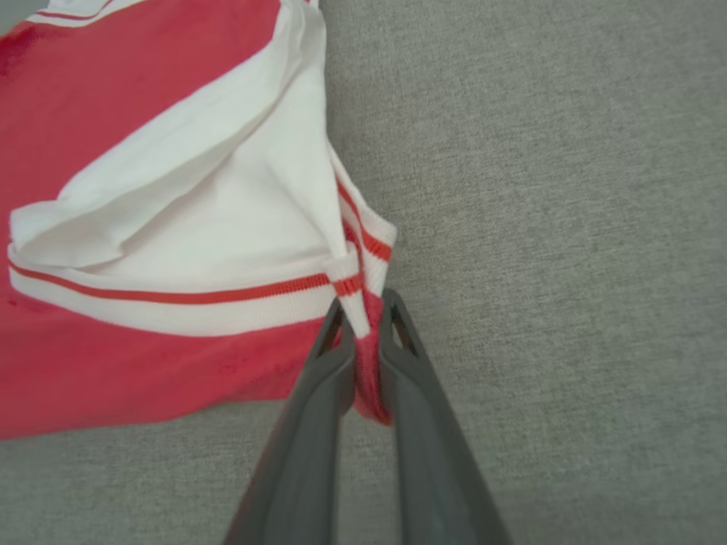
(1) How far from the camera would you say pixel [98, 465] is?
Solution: approx. 13.1 cm
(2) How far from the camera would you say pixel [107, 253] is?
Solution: approx. 12.9 cm
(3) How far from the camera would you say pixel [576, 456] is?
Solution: approx. 11.0 cm
